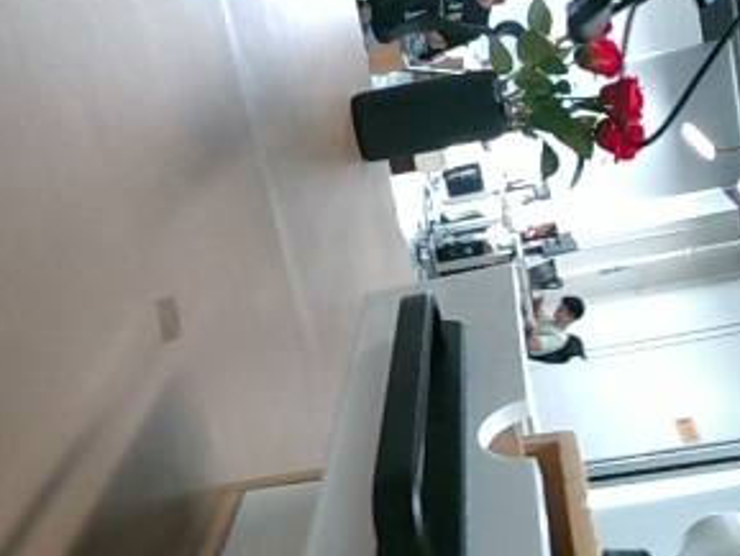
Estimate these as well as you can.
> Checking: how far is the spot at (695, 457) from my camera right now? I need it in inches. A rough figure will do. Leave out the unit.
64
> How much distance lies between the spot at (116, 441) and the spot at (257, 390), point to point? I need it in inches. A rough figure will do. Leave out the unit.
9
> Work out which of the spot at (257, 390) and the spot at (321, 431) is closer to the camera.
spot at (257, 390)
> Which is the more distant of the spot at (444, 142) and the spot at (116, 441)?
spot at (444, 142)
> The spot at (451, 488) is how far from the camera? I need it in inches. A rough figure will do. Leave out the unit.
13
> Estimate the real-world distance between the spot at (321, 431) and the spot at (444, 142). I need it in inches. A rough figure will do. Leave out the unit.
20
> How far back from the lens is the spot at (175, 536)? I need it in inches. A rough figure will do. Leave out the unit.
20
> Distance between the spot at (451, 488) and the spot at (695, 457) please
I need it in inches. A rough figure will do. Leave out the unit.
55
